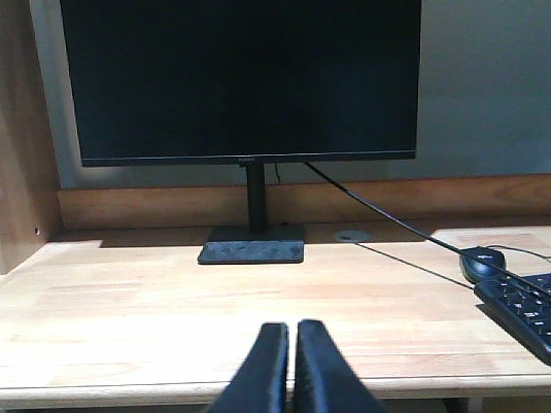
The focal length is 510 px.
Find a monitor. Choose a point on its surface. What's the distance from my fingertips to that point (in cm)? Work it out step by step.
Where the fingertips would meet: at (293, 358), depth ≈ 12.0 cm
Monitor: at (242, 77), depth ≈ 79.8 cm
Forward = object depth - fingertip depth = 79.8 - 12.0 = 67.8 cm
Right of the fingertips ≈ -8.0 cm
Down from the fingertips ≈ -27.0 cm
Distance = sqrt(forward^2 + right^2 + down^2) = sqrt(67.8^2 + (-8.0)^2 + (-27.0)^2) = 73.4 cm
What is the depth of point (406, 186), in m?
0.997
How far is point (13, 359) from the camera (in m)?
0.566
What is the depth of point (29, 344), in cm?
59.6
